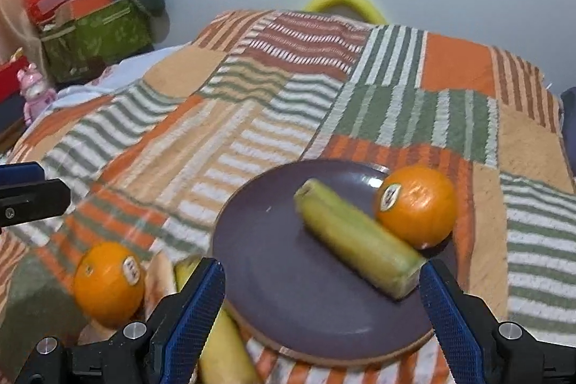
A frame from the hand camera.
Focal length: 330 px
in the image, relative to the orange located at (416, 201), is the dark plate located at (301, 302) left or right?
left

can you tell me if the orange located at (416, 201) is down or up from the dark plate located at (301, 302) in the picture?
up

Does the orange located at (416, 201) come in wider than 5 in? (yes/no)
No.

